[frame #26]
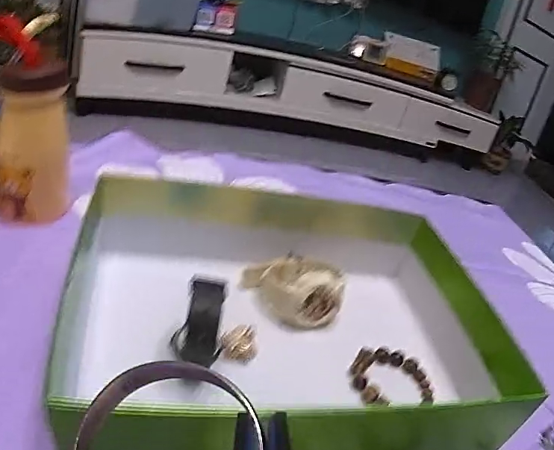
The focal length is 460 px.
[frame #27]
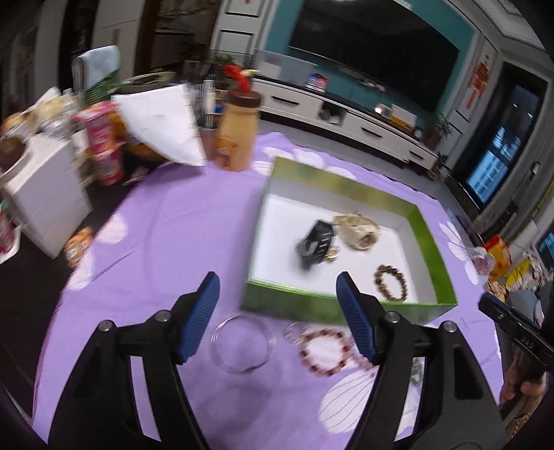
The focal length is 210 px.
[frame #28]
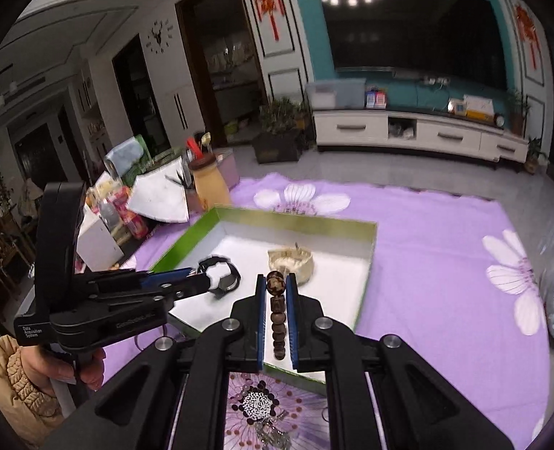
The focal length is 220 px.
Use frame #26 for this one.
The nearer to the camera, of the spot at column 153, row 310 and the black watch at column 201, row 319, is the black watch at column 201, row 319.
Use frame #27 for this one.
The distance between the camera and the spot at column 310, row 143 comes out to 65.6 inches.
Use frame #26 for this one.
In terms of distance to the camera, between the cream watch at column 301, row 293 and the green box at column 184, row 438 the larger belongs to the cream watch.
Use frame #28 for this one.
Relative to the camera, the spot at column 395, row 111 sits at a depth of 53.5 inches.
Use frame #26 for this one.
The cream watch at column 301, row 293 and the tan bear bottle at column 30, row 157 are 9.8 inches apart.
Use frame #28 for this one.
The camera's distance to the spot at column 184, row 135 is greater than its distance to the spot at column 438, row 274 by 96.0 inches.
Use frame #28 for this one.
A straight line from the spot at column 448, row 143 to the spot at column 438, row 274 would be 66.0 inches long.
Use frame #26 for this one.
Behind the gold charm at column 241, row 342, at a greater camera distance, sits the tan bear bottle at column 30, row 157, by 1.8 inches.
